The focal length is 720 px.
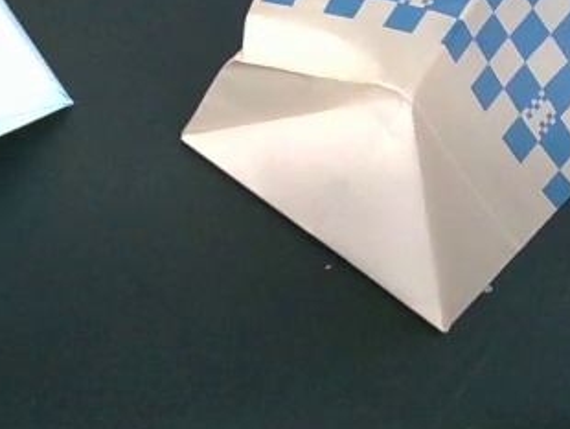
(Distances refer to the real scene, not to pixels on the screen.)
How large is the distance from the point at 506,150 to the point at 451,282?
0.077 meters

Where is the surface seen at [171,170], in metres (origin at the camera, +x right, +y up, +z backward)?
(-0.052, 0.020, -0.332)

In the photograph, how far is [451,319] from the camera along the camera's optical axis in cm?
32.6

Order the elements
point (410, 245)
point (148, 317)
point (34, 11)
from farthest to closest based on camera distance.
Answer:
point (34, 11)
point (410, 245)
point (148, 317)

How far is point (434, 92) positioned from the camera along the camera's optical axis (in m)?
0.286

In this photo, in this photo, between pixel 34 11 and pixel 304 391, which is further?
pixel 34 11

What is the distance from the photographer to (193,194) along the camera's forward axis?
329 mm

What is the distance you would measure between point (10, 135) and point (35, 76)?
2.9cm

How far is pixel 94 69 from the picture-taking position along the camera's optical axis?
347 mm

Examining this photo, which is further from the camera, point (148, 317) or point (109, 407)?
point (148, 317)

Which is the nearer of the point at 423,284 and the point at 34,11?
the point at 423,284

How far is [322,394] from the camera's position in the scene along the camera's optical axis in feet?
0.987

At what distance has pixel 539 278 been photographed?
362 mm

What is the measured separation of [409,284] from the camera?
1.072 feet

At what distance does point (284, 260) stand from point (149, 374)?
0.267 ft

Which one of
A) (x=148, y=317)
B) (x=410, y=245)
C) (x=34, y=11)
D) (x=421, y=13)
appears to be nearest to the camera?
(x=421, y=13)

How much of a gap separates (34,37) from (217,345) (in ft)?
0.571

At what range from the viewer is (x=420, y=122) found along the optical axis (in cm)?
29.7

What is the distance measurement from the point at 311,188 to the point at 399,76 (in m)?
0.063

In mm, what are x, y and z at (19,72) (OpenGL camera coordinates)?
(-117, 62, -315)

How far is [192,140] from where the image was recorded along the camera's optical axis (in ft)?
1.112

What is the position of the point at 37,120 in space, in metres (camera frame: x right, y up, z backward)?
(-0.113, 0.043, -0.324)

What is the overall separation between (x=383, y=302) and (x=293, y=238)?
50 millimetres
